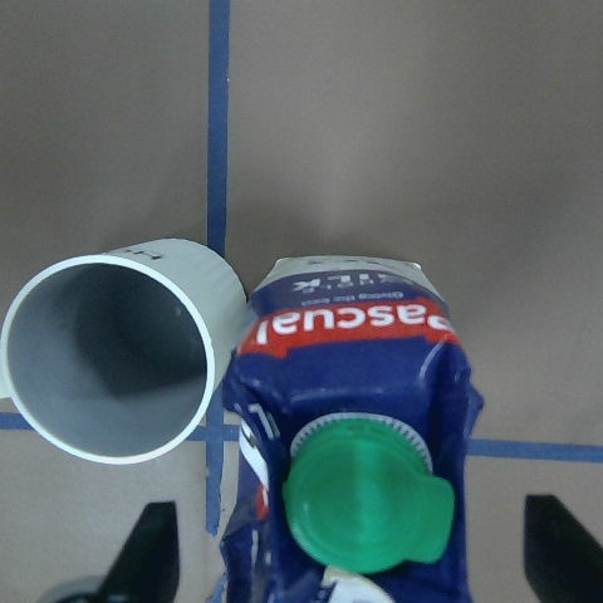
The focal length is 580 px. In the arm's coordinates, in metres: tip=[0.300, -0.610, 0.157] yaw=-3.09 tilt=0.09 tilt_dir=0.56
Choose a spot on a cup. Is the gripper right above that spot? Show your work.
Cup: pixel (109, 358)
Going straight down, the gripper lands at: (348, 516)
Offset right in the picture: about -0.124 m
Offset up in the picture: about 0.011 m
Picture right, in the arm's axes = (cos(yaw), sin(yaw)) = (cos(-3.09), sin(-3.09)) = (-0.999, -0.052)
Picture up, in the arm's axes = (-sin(yaw), cos(yaw)) = (0.052, -0.999)
Move = offset right * picture right + offset up * picture up = -0.124 * (-0.999, -0.052) + 0.011 * (0.052, -0.999) = (0.124, -0.005) m
Target = tip + move = (0.300, -0.610) + (0.124, -0.005) = (0.424, -0.615) m
Distance to move = sqrt(0.124^2 + (-0.005)^2) = 0.124 m
Lined up (within 0.02 m)? 0.124 >= 0.02, so no
